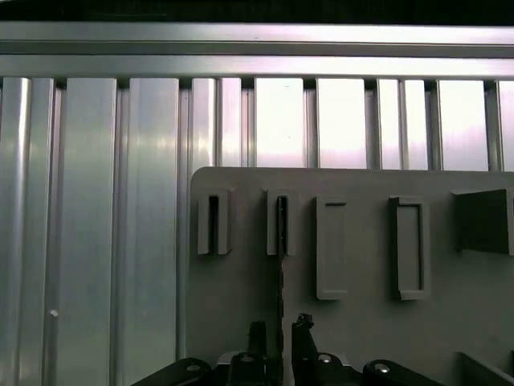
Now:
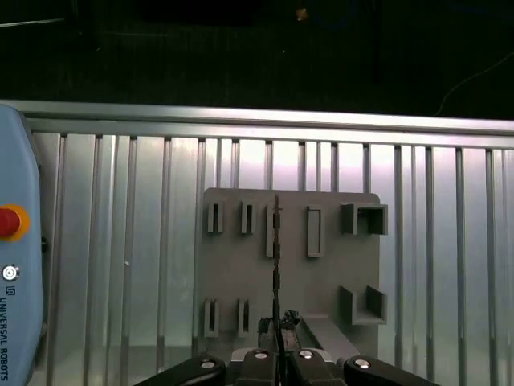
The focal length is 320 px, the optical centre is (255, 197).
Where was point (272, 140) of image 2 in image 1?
[316, 78]
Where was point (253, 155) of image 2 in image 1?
[281, 107]
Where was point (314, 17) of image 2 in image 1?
out of view
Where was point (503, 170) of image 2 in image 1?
out of view
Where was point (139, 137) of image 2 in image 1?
[70, 81]
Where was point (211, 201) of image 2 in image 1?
[205, 191]
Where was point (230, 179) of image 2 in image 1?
[239, 152]
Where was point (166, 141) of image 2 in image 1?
[121, 87]
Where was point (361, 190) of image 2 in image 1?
[486, 167]
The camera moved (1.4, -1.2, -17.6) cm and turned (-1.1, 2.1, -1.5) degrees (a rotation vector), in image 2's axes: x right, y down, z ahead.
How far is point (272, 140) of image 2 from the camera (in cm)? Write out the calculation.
Same point in image 1: (316, 78)
Lens distortion: small
Corrected for the turn = (316, 78) rotated by (1.1, -2.1, 1.5) degrees = (307, 73)
Parallax in y = 73 - 140 = -67 px
Pixels from centre = 73 - 197 = -124 px
Depth = (focal length * move down - pixels from centre * move ahead) / parallax = (320 * (-1.2) - (-124) * (-17.6)) / (-67) = (-384 - 2182.4) / (-67) = -2566.4 / (-67) = 38.3 cm
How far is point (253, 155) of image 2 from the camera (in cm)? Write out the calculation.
Same point in image 1: (281, 107)
Lens distortion: small
Corrected for the turn = (281, 107) rotated by (1.1, -2.1, 1.5) degrees = (272, 101)
Parallax in y = 101 - 155 = -54 px
Pixels from centre = 101 - 197 = -96 px
Depth = (focal length * move down - pixels from centre * move ahead) / parallax = (320 * (-1.2) - (-96) * (-17.6)) / (-54) = (-384 - 1689.6) / (-54) = -2073.6 / (-54) = 38.4 cm
